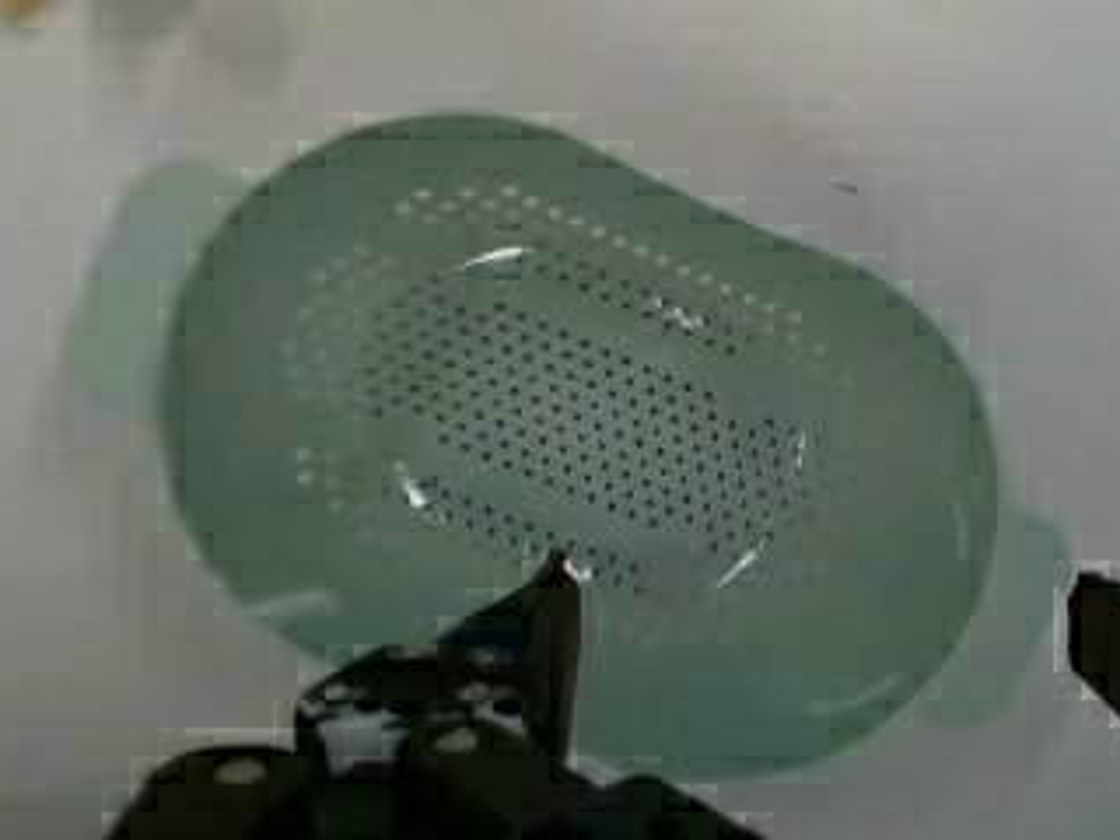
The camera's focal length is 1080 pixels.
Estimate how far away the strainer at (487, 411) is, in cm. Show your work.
Real span ≈ 20.0 cm
Endpoints: (177, 301), (981, 587)
Span in pixels = √((981 − 177)² + (587 − 301)²) = 853 px
Depth = focal length × real span / span in pixels = 1080 × 20.0 / 853 = 25.3 cm
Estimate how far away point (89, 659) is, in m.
0.25
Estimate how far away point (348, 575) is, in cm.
25.1
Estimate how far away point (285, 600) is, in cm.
25.1
